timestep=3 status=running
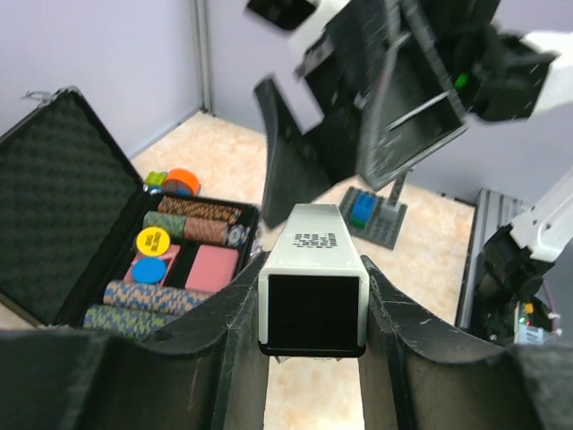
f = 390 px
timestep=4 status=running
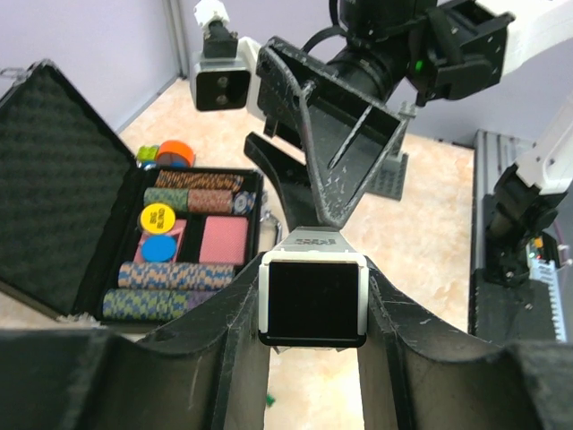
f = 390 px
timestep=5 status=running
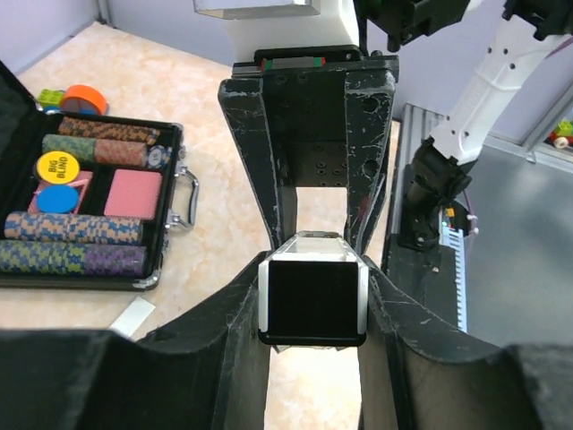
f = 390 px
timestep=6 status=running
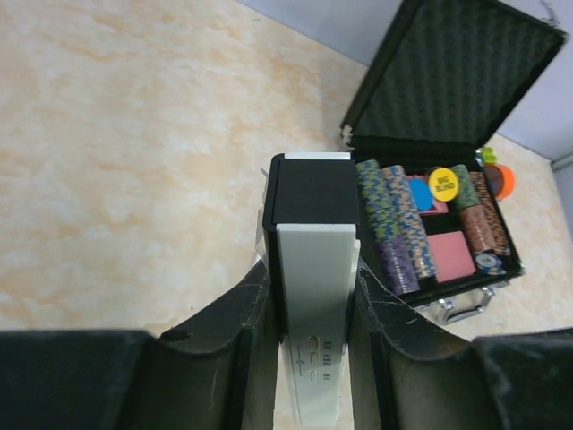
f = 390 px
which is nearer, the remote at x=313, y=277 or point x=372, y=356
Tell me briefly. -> Pretty sure it's point x=372, y=356.
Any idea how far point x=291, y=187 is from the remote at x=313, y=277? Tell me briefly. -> Just about 2.5 cm.
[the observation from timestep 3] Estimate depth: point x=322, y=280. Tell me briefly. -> Estimated at 10.1 cm.
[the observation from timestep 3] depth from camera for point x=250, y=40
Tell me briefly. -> Somewhere near 89.4 cm.
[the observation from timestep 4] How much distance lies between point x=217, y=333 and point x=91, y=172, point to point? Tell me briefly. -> It comes to 59.3 cm.
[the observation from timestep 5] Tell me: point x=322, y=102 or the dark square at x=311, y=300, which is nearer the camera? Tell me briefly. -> That would be the dark square at x=311, y=300.
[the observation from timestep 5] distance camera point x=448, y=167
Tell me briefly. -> The depth is 55.5 cm.
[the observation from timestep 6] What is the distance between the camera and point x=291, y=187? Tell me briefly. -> It's roughly 9.7 cm from the lens.
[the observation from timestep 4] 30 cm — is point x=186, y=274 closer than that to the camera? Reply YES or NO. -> NO
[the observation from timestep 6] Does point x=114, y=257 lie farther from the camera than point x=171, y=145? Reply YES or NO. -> NO
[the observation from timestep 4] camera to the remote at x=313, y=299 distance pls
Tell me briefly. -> About 10.3 cm from the camera.
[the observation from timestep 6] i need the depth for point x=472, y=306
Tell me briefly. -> It's about 54.4 cm away.
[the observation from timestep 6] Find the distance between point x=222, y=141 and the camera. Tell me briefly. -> It's roughly 45.5 cm from the lens.
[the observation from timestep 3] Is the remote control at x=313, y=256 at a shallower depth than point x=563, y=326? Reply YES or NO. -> YES
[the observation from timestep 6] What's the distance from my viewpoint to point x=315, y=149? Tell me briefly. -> It's roughly 51.9 cm from the lens.
